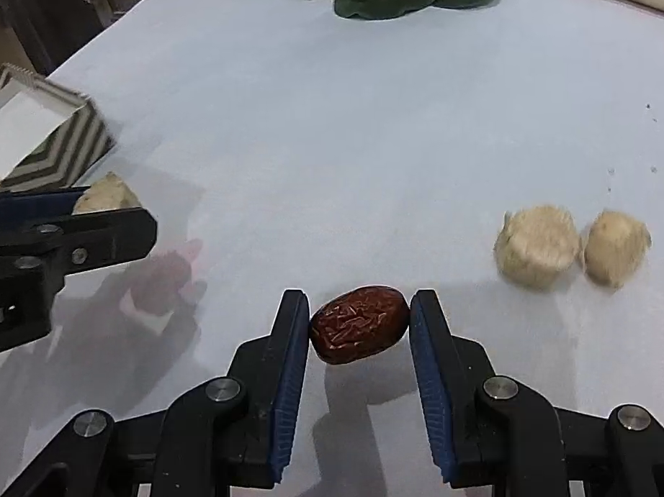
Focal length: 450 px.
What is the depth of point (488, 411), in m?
0.07
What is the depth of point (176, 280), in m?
0.18
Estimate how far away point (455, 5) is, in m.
0.29
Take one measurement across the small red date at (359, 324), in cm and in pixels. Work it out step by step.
Physical size ≈ 1.9 cm
Endpoints: (347, 293), (372, 354)
Size in pixels = √((372 - 347)² + (354 - 293)²) = 66 px
